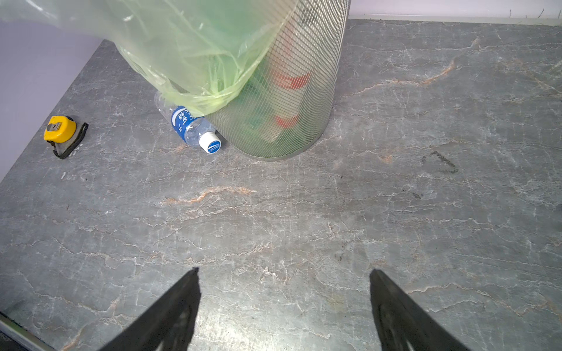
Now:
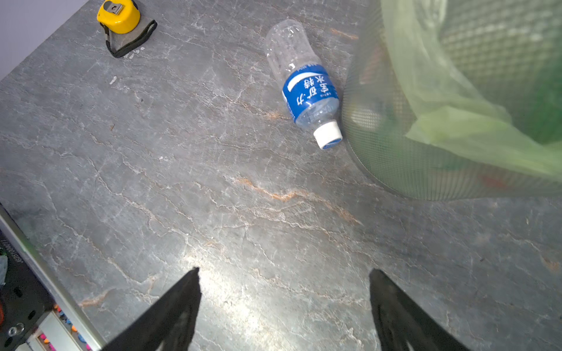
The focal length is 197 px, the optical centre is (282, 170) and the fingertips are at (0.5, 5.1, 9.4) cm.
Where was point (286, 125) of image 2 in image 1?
[190, 150]
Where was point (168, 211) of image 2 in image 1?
[118, 247]
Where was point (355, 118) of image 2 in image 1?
[220, 123]
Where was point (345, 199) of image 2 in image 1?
[241, 180]
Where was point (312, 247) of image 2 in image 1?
[226, 223]
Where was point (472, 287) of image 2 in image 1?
[340, 198]
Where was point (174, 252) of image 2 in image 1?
[128, 275]
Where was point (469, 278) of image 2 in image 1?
[336, 193]
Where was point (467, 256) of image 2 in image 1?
[331, 179]
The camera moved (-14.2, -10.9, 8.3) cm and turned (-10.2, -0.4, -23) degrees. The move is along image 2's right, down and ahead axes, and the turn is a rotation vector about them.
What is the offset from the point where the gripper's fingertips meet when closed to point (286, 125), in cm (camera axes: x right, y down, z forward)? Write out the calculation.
In image 1: (190, 150)
Lens distortion: small
Corrected for the turn = (190, 150) rotated by (10.2, 0.4, 23) degrees = (210, 78)
Disparity in x = 210 − 286 = -76 px
Pixels from centre = 210 − 282 = -72 px
Depth = (focal length × move right − pixels from centre × move ahead) / disparity = (197 × (-14.2) − (-72) × 8.3) / (-76) = (-2797.4 − (-597.6)) / (-76) = -2199.8 / (-76) = 28.9 cm
Right of the camera ≈ 0.6 cm
Down from the camera ≈ -6.2 cm
Offset = (right, down, depth) − fingertips = (0.6, -6.2, 28.9) − (0.5, 5.1, 9.4) = (0.1, -11.3, 19.5) cm
Is that point where the fingertips would close? no
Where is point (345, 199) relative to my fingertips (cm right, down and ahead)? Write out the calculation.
In image 1: (241, 180)
Lens distortion: small
Corrected for the turn = (241, 180) rotated by (10.2, 0.4, 23) degrees = (248, 129)
Disparity in x = 248 − 345 = -97 px
Pixels from centre = 248 − 282 = -34 px
Depth = (focal length × move right − pixels from centre × move ahead) / disparity = (197 × (-14.2) − (-34) × 8.3) / (-97) = (-2797.4 − (-282.2)) / (-97) = -2515.2 / (-97) = 25.9 cm
Right of the camera ≈ 8.3 cm
Down from the camera ≈ 3.5 cm
Offset = (right, down, depth) − fingertips = (8.3, 3.5, 25.9) − (0.5, 5.1, 9.4) = (7.8, -1.6, 16.5) cm
Is that point where the fingertips would close? no
